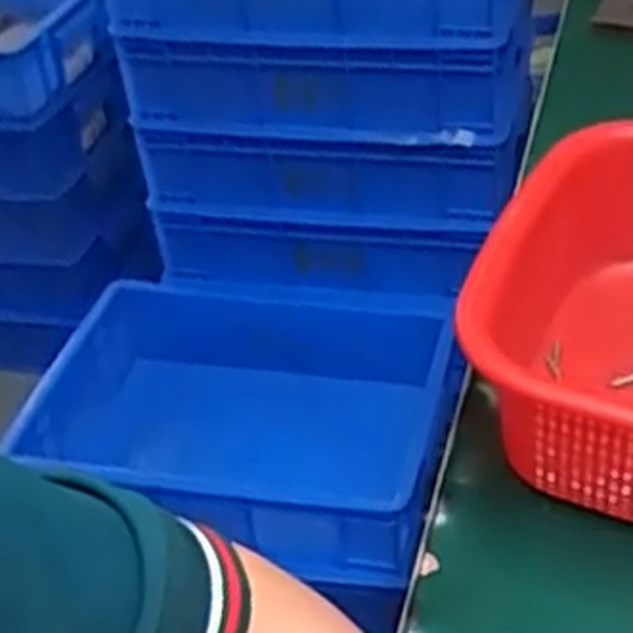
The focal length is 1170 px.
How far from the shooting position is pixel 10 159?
60.21 inches

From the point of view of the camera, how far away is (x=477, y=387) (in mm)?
484

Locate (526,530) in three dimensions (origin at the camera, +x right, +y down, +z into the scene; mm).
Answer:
(80, 82, 442)

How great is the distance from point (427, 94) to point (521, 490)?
29.55 inches

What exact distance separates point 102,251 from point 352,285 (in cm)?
53.0

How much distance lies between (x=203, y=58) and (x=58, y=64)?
398 mm

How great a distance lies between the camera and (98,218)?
1.627 meters

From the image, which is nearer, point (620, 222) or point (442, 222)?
point (620, 222)

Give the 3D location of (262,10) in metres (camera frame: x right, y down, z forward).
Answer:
(-0.051, -0.296, 1.133)

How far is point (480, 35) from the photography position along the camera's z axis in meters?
1.091

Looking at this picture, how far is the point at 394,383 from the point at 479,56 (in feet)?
1.292

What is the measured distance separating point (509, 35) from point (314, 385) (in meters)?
0.463

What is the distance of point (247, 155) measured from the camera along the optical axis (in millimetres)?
1234

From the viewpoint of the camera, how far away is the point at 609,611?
0.412 meters

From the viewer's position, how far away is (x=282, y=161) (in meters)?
1.232

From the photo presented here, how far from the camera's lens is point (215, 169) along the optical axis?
125.7 cm

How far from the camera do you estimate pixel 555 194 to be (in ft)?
1.694

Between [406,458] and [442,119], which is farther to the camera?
[406,458]

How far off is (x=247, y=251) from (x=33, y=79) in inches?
14.78

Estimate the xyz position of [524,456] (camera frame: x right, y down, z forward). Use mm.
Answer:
(79, 53, 440)

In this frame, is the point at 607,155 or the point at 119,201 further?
the point at 119,201

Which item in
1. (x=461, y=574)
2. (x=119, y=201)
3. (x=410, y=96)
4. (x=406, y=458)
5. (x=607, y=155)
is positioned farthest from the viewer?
(x=119, y=201)

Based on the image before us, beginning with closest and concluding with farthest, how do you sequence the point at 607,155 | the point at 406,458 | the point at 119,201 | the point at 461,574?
the point at 461,574 → the point at 607,155 → the point at 406,458 → the point at 119,201
